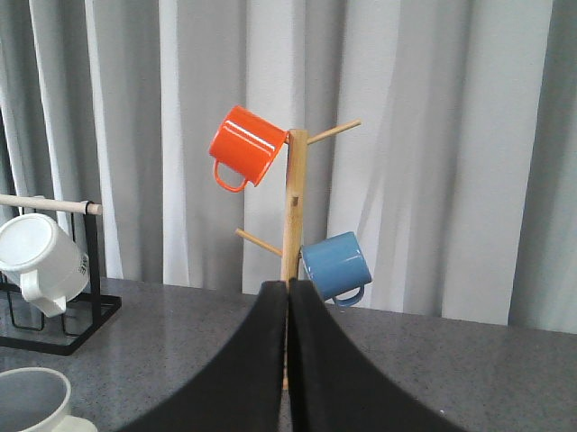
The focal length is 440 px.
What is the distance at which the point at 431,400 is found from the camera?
50.9cm

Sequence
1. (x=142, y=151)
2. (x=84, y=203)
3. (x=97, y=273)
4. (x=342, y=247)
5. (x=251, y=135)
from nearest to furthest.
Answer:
1. (x=251, y=135)
2. (x=342, y=247)
3. (x=84, y=203)
4. (x=97, y=273)
5. (x=142, y=151)

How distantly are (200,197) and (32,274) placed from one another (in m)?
0.276

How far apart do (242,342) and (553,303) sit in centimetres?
71.1

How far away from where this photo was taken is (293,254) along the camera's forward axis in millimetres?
534

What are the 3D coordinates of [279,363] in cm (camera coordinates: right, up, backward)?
(-0.1, -2.7, -7.6)

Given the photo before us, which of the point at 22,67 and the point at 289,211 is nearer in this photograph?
the point at 289,211

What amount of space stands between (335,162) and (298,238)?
6.75 inches

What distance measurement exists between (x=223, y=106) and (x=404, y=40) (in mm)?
278

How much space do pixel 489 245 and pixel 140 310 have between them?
522 millimetres

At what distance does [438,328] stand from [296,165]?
0.353m

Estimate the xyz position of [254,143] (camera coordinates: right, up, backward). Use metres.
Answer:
(-0.034, 0.068, -0.487)

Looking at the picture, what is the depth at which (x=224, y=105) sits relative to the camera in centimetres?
68.5

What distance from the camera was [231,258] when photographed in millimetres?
759

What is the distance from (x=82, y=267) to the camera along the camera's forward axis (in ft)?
1.900

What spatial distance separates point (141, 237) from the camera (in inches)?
30.37

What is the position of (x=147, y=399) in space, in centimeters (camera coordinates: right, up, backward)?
(-15.2, -21.4, -49.4)

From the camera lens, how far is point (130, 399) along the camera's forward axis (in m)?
0.492

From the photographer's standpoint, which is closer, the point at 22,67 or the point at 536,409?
the point at 536,409

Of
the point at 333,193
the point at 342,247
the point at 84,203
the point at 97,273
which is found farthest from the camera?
the point at 333,193

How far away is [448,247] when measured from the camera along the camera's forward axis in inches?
26.15

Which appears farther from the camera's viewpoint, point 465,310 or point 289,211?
point 465,310

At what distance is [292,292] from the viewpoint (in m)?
0.103
